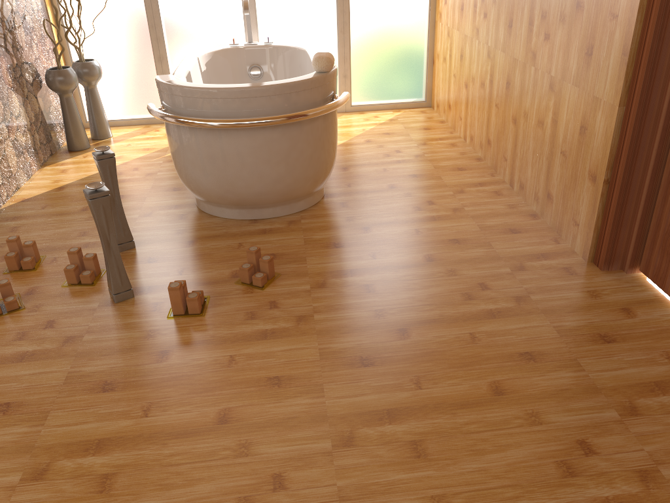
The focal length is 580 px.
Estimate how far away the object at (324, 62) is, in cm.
269.2
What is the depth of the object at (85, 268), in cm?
243.3
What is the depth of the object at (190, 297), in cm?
221.0
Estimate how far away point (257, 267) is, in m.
2.31
